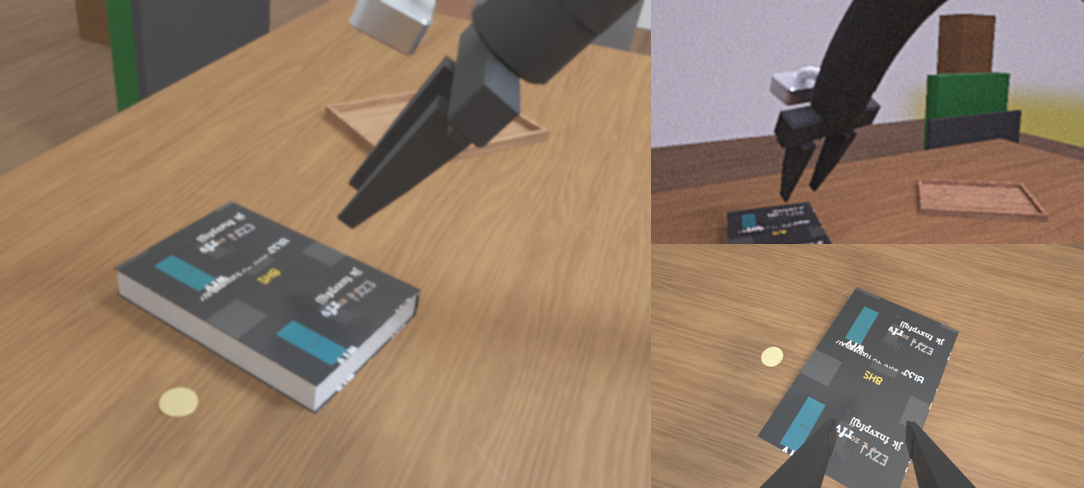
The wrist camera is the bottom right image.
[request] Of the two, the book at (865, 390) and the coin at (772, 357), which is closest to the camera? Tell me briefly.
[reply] the book
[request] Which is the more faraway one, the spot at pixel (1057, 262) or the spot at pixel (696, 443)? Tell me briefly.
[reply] The spot at pixel (1057, 262), I'd say.
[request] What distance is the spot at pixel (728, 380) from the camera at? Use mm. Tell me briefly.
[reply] Maybe 241 mm.
